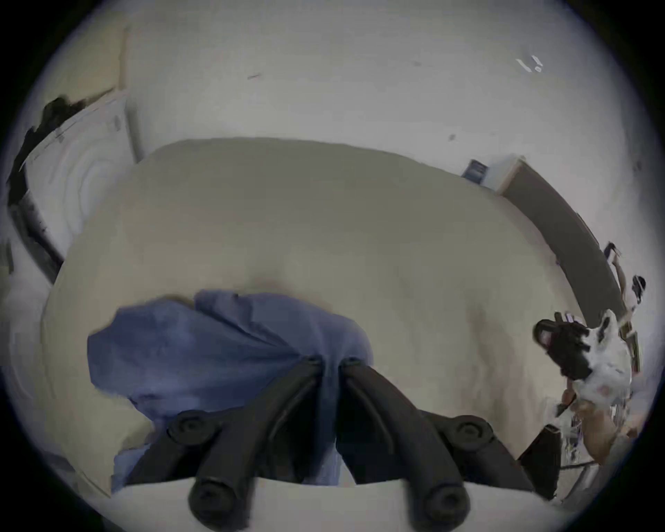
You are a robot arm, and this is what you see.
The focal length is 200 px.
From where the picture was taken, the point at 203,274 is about 25.9 cm away.
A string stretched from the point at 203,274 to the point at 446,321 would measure 40.4 cm.
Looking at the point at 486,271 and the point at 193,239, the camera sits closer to the point at 193,239.
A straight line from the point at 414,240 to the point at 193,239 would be 44.2 cm long.
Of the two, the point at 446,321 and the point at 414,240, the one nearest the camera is the point at 446,321.
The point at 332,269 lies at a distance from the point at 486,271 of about 40.8 cm.
